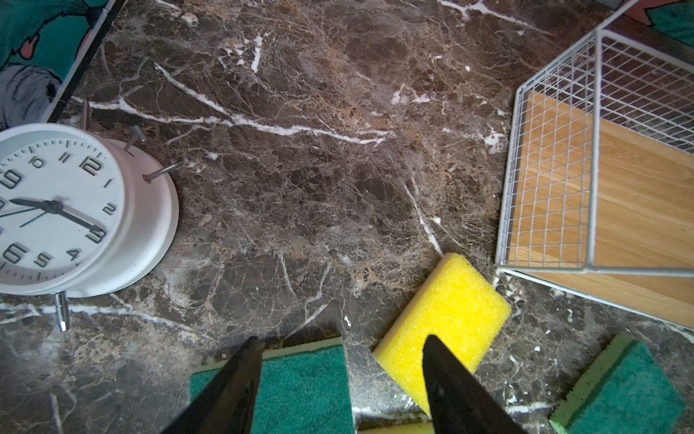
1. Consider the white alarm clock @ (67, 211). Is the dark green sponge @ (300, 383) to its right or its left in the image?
right
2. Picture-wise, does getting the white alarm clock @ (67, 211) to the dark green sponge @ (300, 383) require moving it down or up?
down
